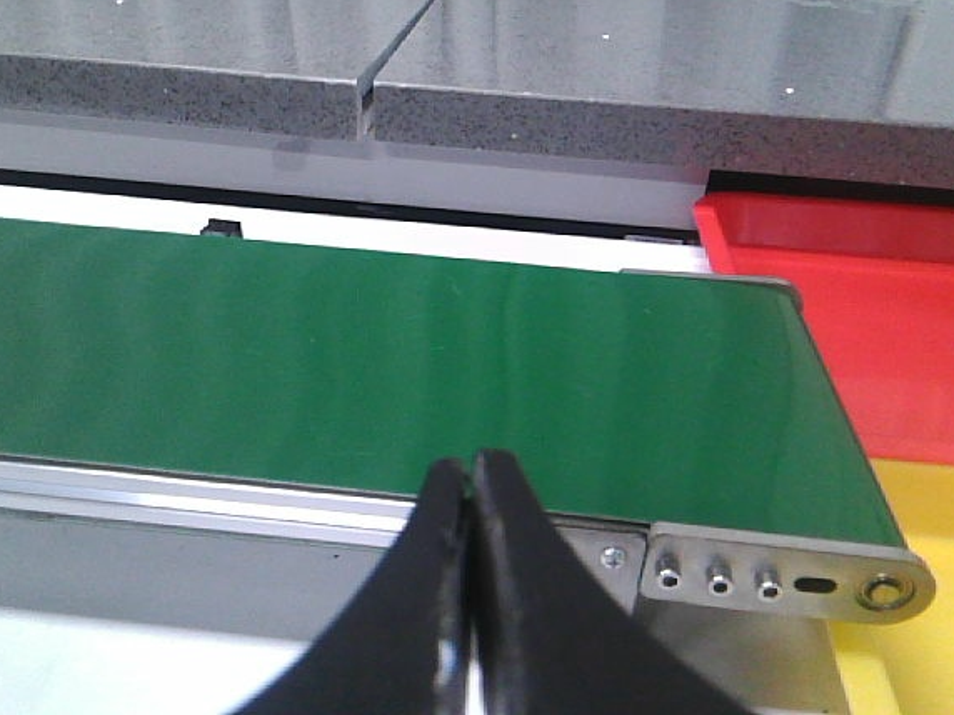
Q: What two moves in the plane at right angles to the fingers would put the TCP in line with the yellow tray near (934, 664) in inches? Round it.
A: 6 inches right and 6 inches down to line up with the yellow tray near (934, 664).
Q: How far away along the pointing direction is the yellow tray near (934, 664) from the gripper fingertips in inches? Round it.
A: Still 5 inches.
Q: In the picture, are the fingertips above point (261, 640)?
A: Yes.
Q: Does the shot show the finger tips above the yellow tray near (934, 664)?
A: Yes.
